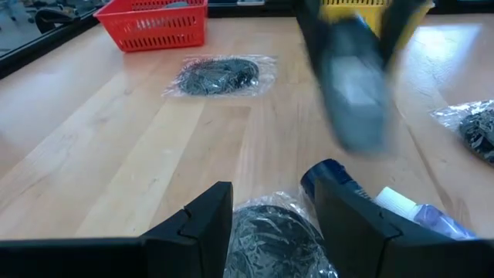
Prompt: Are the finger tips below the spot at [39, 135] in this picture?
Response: Yes.

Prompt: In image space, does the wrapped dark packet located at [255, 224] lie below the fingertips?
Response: Yes.

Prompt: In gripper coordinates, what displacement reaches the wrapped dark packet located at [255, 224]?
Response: Left by 0.6 centimeters, then down by 4.5 centimeters, then forward by 3.1 centimeters.

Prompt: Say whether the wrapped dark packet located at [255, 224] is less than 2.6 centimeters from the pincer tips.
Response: No.

